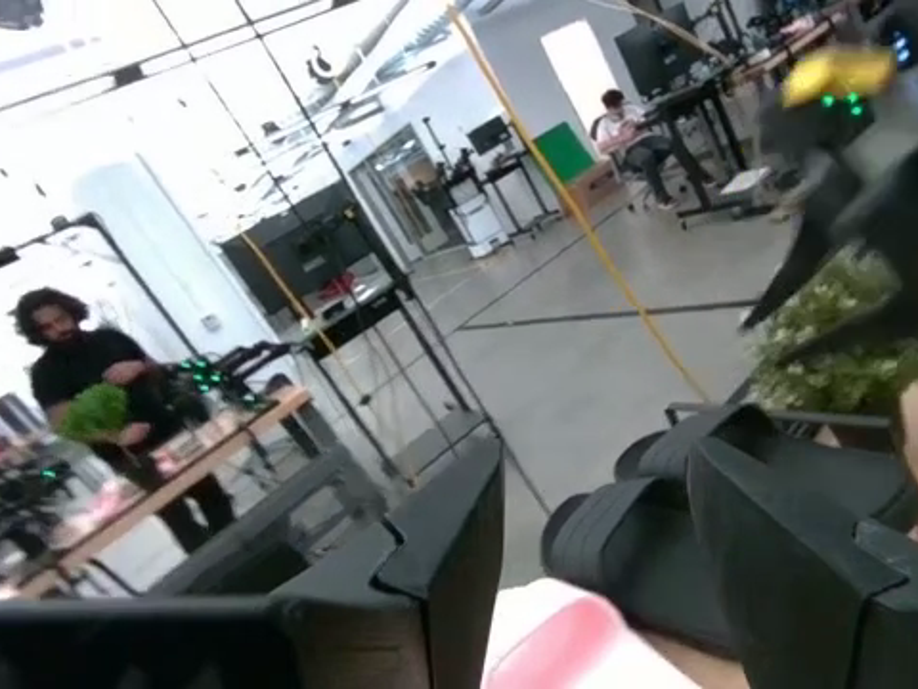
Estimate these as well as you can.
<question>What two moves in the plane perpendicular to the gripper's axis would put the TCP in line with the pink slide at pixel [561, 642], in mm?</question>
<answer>right 5 mm / down 241 mm</answer>
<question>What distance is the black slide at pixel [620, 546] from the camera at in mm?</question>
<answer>~418 mm</answer>
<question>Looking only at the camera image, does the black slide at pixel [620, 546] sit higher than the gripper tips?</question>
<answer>no</answer>
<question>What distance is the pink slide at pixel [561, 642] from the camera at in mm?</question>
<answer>~378 mm</answer>
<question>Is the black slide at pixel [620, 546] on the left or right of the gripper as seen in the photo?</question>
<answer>right</answer>
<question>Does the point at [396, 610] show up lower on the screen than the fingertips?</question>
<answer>yes</answer>
